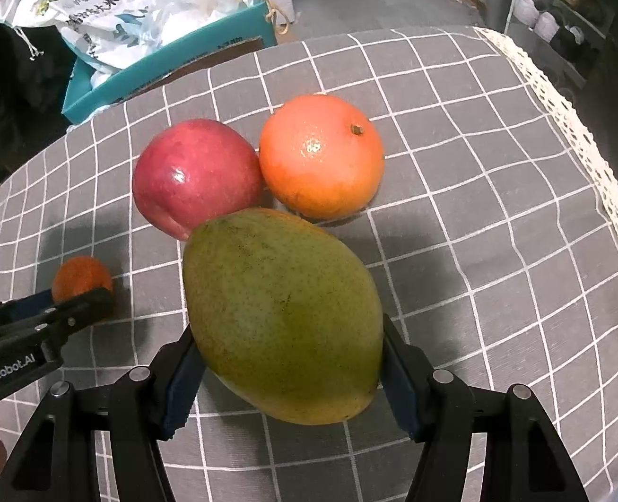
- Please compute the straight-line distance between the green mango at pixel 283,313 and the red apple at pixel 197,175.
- approximately 0.075 m
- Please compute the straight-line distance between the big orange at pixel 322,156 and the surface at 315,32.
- approximately 1.002 m
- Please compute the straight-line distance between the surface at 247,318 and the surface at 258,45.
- approximately 0.424 m
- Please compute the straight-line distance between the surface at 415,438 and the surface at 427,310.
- approximately 0.087 m
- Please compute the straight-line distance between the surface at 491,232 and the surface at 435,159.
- approximately 0.059 m
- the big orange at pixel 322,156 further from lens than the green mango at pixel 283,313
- yep
